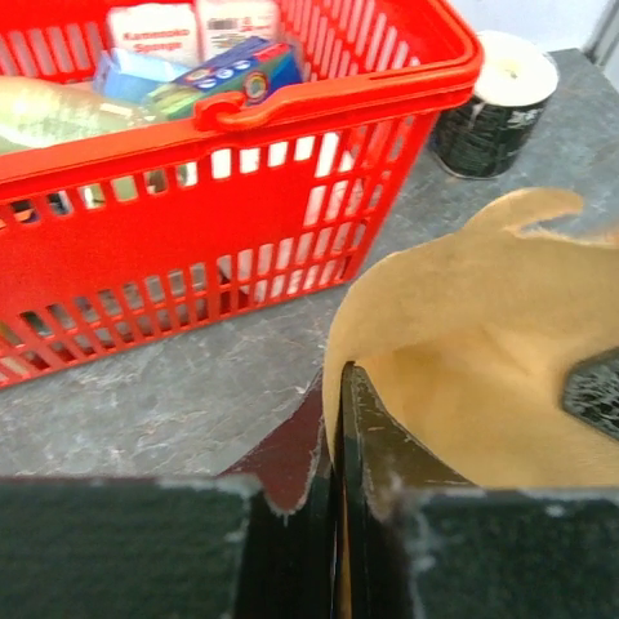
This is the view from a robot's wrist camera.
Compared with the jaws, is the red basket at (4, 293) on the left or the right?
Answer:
left
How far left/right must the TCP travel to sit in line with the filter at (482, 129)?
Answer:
right 130 millimetres
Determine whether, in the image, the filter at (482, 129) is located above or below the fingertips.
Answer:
above
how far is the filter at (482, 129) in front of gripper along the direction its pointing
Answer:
about 388 millimetres
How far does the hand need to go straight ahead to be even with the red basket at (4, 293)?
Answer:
about 123 millimetres
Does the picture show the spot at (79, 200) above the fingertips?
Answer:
yes
